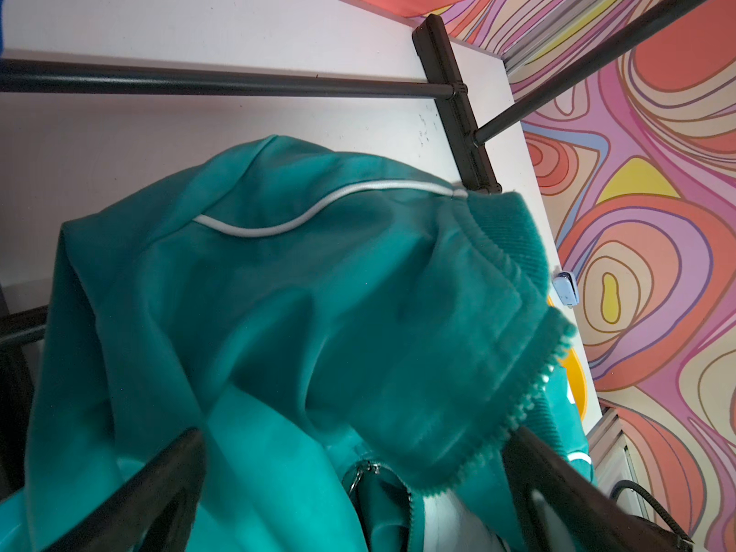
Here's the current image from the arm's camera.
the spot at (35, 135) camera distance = 21.6 cm
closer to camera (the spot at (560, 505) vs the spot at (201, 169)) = the spot at (560, 505)
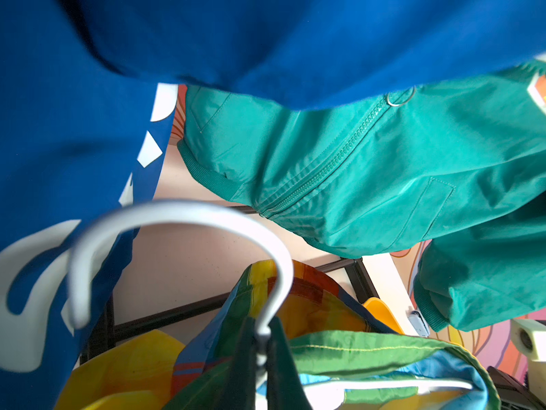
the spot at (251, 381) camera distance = 6.4 cm
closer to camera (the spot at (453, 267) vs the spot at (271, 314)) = the spot at (271, 314)
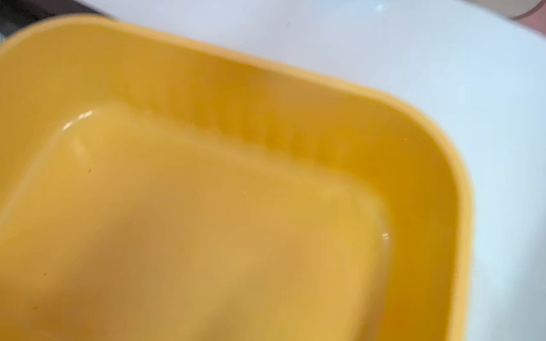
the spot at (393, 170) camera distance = 22.6 cm
